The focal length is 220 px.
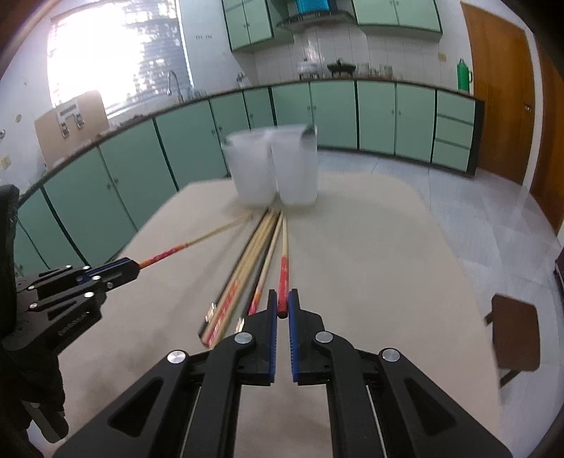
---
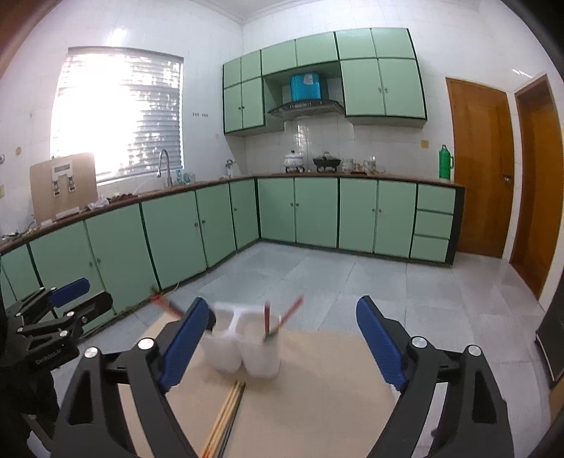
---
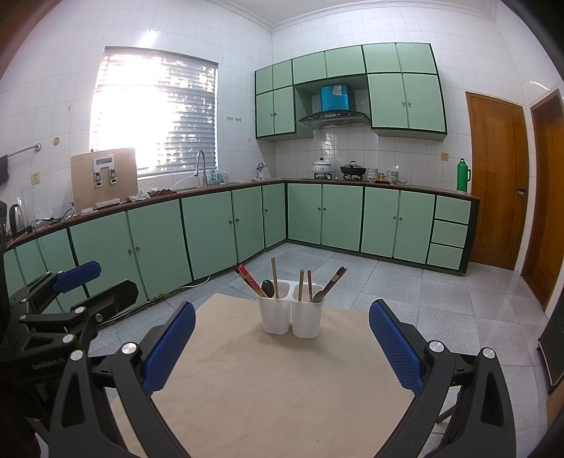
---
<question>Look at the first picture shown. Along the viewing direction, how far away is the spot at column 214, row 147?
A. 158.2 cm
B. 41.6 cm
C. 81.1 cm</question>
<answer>A</answer>
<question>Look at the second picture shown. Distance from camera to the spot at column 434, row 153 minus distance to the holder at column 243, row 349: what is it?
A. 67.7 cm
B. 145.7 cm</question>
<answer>B</answer>
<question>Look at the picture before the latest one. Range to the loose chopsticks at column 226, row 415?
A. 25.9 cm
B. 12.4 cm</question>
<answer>A</answer>
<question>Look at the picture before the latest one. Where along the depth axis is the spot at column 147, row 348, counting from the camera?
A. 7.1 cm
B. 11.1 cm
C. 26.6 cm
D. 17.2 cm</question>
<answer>A</answer>
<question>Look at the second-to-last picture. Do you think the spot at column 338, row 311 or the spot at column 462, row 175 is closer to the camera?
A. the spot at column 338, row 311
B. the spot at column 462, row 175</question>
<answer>A</answer>
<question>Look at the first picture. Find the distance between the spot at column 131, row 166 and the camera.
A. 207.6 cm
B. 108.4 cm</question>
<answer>B</answer>
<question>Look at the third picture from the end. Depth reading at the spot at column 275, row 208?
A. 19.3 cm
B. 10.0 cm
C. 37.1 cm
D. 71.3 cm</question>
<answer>C</answer>
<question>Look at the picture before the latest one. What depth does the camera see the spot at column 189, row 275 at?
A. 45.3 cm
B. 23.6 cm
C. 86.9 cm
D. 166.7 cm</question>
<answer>D</answer>
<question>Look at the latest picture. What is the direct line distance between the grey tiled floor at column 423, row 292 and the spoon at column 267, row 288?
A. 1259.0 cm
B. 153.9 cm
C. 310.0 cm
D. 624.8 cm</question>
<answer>B</answer>
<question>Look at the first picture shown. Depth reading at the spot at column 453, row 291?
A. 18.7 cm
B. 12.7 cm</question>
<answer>A</answer>
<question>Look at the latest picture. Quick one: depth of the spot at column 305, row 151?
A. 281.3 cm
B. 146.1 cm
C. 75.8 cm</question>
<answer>A</answer>
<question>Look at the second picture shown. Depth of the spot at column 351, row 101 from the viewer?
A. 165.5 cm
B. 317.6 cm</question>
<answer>A</answer>
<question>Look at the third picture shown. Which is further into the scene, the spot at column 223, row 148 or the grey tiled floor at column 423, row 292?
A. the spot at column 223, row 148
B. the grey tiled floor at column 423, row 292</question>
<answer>A</answer>
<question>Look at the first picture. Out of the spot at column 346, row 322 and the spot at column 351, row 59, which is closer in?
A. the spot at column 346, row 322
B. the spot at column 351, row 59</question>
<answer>A</answer>
